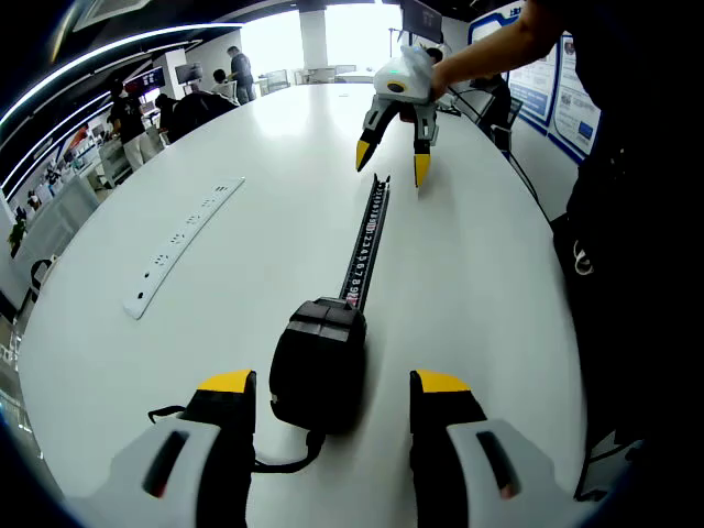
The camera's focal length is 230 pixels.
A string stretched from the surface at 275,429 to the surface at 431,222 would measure 28.9cm.
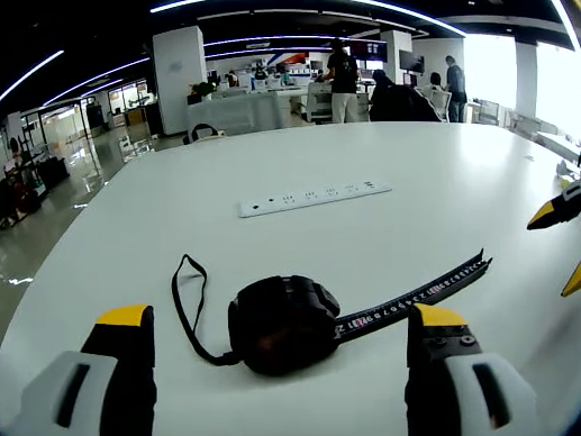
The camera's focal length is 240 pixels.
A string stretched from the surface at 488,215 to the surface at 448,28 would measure 609.2cm.
